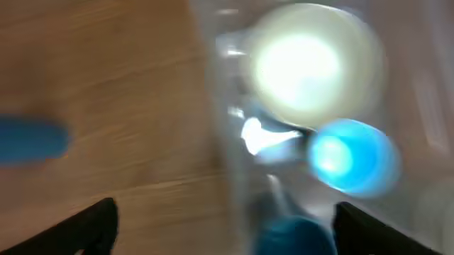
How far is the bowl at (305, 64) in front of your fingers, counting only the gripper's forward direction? 30.5 centimetres or so.
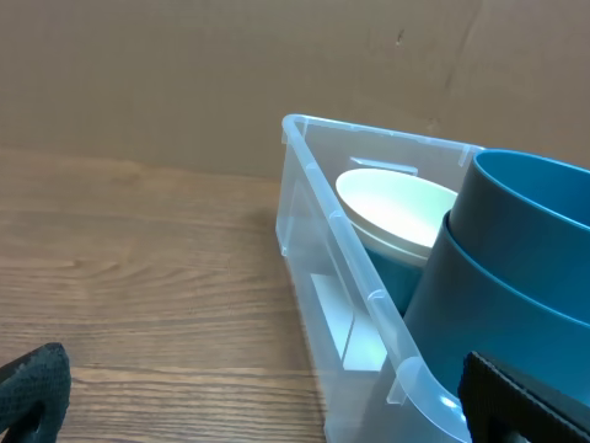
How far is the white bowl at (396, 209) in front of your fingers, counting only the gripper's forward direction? 28.7 centimetres or so.
